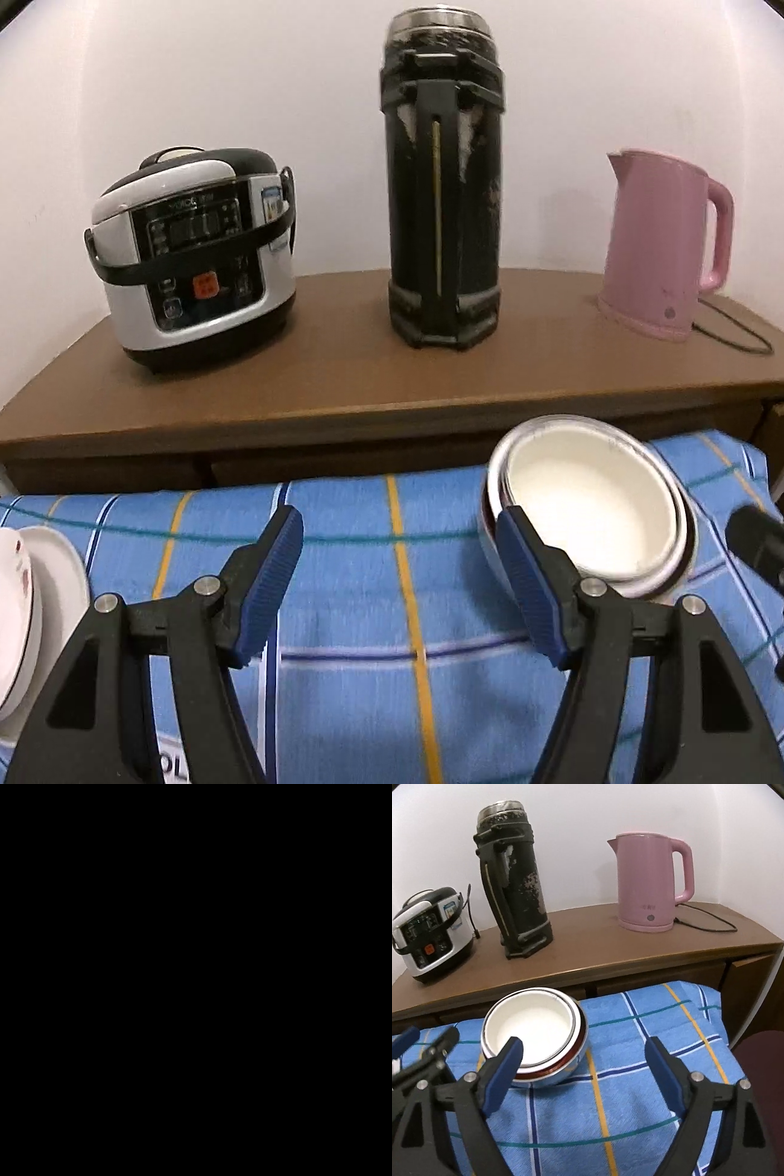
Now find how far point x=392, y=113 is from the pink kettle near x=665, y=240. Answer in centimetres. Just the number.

33.1

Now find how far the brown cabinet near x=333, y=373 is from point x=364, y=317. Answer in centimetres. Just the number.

12.7

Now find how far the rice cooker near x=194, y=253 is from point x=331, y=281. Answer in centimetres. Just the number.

30.4

